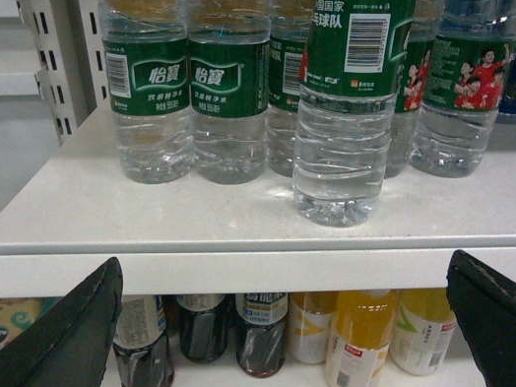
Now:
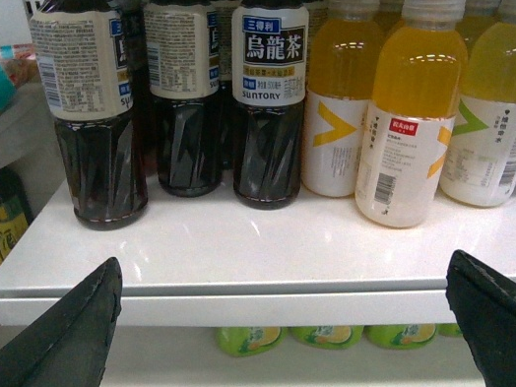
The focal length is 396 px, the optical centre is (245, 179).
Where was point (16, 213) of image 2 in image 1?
hidden
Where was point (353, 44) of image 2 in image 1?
hidden
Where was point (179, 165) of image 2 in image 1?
[196, 346]
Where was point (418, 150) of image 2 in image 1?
[364, 364]
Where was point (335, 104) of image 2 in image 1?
[309, 315]
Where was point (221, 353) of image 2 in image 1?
out of view
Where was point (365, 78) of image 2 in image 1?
[330, 300]
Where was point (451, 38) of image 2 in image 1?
[385, 298]
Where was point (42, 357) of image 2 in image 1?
on the gripper
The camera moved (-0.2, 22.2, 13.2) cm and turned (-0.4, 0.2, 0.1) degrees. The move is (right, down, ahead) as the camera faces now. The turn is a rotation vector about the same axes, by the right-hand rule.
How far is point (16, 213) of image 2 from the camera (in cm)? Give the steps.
Same point in image 1: hidden, so can't triangulate
Estimated depth ~ 58.3 cm
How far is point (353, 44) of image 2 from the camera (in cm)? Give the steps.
Same point in image 1: hidden, so can't triangulate
Estimated depth ~ 31.9 cm
